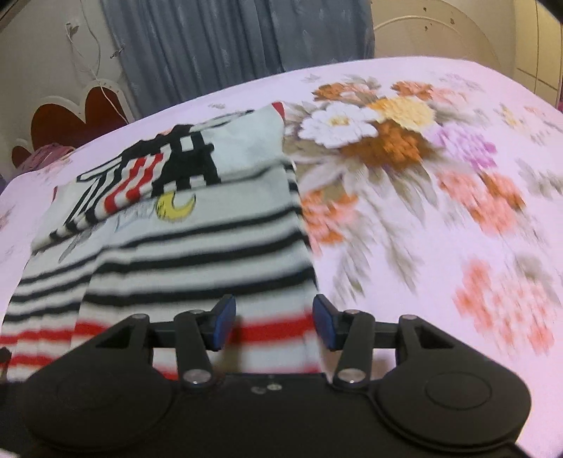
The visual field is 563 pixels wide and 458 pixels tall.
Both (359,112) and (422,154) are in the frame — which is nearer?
(422,154)

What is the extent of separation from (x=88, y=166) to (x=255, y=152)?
0.43 metres

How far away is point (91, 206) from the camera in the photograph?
289 mm

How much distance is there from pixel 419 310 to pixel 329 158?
19.4cm

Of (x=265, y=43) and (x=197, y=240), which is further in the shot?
(x=265, y=43)

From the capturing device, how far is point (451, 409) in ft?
0.12

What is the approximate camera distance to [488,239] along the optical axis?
5.69 inches

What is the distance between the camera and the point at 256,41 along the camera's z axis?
117.1 centimetres

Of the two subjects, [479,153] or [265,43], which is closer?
[479,153]

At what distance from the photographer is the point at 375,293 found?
0.14 m

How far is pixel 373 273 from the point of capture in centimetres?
15.2

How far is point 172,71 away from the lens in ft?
4.06

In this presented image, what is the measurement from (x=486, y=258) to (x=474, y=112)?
0.29 meters

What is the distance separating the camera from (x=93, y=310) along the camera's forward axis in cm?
15.9

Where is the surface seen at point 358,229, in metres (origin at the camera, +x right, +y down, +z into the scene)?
(0.059, -0.007, 0.178)

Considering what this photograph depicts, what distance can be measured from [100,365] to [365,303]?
0.13 m

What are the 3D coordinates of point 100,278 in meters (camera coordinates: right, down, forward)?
(-0.147, 0.032, 0.181)
